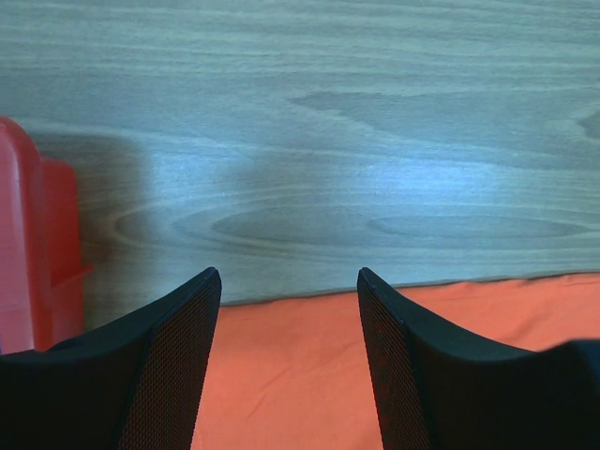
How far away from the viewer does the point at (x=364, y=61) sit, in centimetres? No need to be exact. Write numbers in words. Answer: twenty-two centimetres
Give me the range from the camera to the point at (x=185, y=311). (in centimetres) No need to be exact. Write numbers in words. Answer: eleven centimetres
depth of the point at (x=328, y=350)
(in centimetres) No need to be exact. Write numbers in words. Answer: twenty-four centimetres
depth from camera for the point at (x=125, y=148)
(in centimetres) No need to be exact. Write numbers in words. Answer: twenty-one centimetres
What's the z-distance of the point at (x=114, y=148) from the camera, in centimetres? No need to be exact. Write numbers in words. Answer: twenty-one centimetres
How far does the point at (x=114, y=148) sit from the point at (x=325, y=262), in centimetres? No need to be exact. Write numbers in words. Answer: fourteen centimetres
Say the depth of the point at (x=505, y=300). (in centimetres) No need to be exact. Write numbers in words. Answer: twenty-five centimetres
